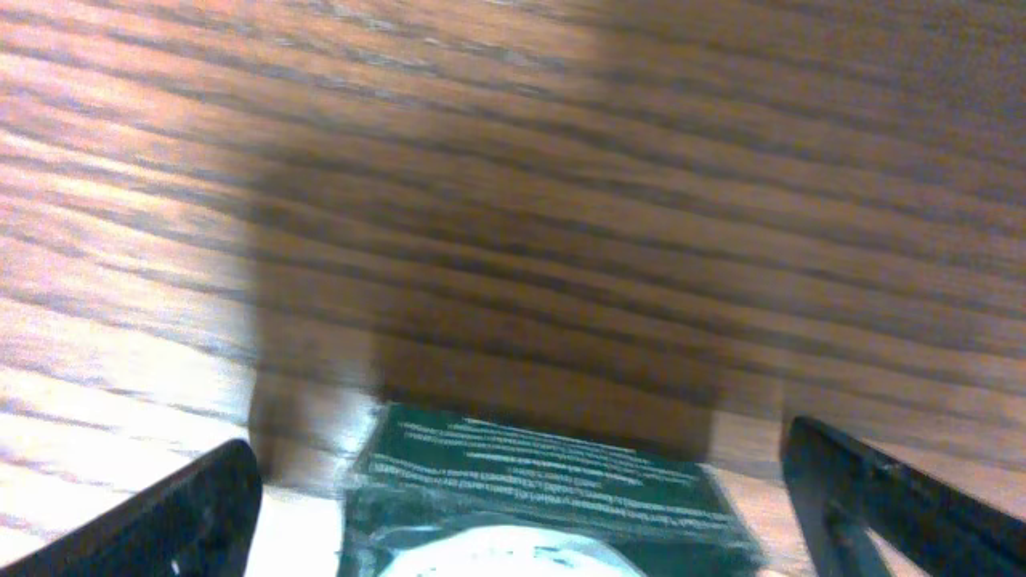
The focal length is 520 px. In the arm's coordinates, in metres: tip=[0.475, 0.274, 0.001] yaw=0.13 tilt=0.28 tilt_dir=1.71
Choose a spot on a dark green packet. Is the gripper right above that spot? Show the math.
Dark green packet: pixel (483, 497)
Going straight down, the gripper lands at: (507, 477)
Gap right in the image ≈ -0.003 m
Gap up in the image ≈ 0.006 m, after correcting for the viewing angle (in raw pixels, the point is below the landing spot)
Image right, in the arm's axes = (cos(yaw), sin(yaw)) = (cos(0.13), sin(0.13)) = (0.992, 0.130)
Image up, in the arm's axes = (-sin(yaw), cos(yaw)) = (-0.130, 0.992)
Move = gap right × image right + gap up × image up = -0.003 × (0.992, 0.130) + 0.006 × (-0.130, 0.992) = (-0.004, 0.006) m
New position = tip + move = (0.475, 0.274) + (-0.004, 0.006) = (0.471, 0.280) m
Distance to move = √((-0.004)² + 0.006²) = 0.007 m
Lined up (within 0.02 m)? 0.007 < 0.02, so yes
